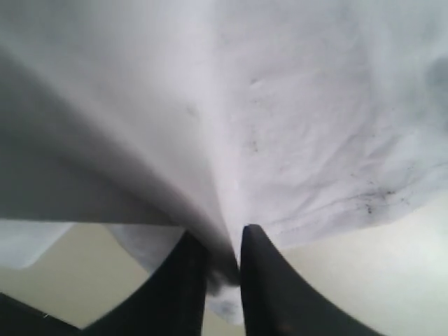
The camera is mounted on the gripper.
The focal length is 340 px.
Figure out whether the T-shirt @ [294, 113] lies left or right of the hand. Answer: Right.
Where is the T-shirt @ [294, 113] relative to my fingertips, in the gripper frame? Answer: 0.027 m to the right, 0.042 m up and 0.024 m forward.
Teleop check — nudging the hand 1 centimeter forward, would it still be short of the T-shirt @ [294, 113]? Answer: Yep.
